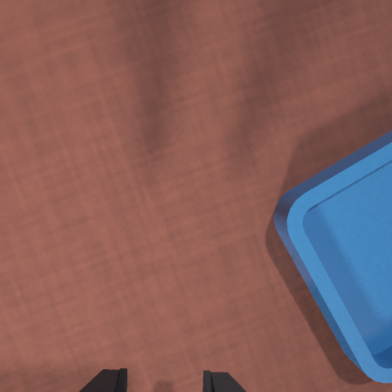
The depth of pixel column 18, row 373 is 13 centimeters.
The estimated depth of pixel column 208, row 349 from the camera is 14 centimeters.
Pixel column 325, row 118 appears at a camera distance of 14 centimeters.
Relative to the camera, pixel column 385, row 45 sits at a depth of 14 centimeters.
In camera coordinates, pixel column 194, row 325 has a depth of 14 centimeters.
